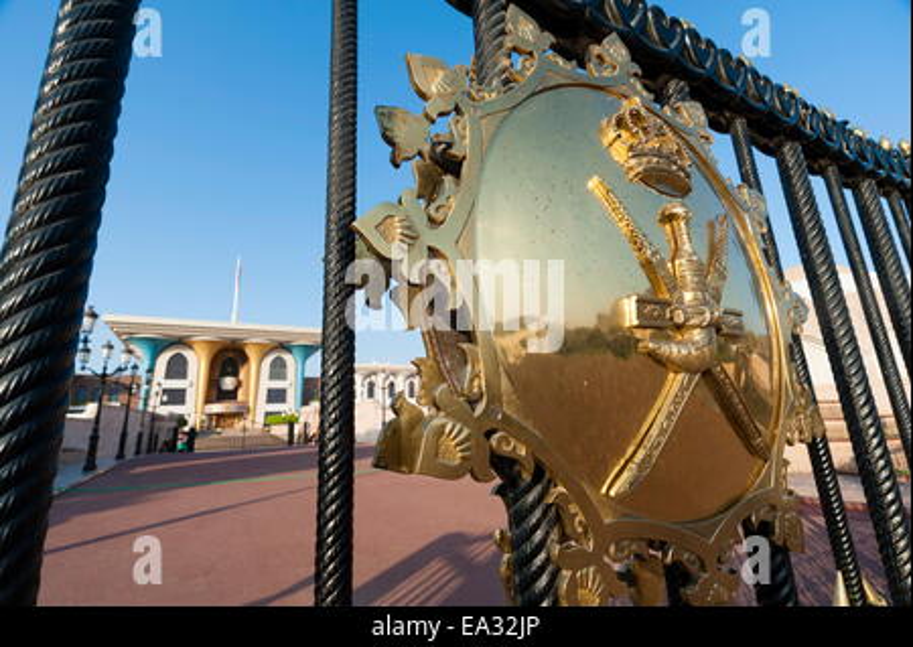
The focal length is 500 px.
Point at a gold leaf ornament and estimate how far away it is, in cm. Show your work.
Position in the image: (437, 84)
Edges: (416, 55), (453, 110)
Size in the image = sqrt((453 - 416)^2 + (110 - 55)^2) = 66 px
Real size ≈ 6.8 cm
Distance = focal length * real size / size in the image = 500 * 6.8 / 66 = 51.5 cm
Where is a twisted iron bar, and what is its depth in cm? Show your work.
Position in the image: (804, 378)
Edges: (735, 118), (857, 605)
Size in the image = sqrt((857 - 735)^2 + (605 - 118)^2) = 502 px
Real size ≈ 78.0 cm
Distance = focal length * real size / size in the image = 500 * 78.0 / 502 = 77.7 cm
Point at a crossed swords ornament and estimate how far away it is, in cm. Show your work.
Position in the image: (678, 331)
Edges: (642, 481), (670, 205)
Size in the image = sqrt((670 - 642)^2 + (481 - 205)^2) = 277 px
Real size ≈ 31.6 cm
Distance = focal length * real size / size in the image = 500 * 31.6 / 277 = 57.0 cm
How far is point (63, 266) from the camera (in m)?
0.41
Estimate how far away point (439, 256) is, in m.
0.46
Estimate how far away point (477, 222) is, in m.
0.48
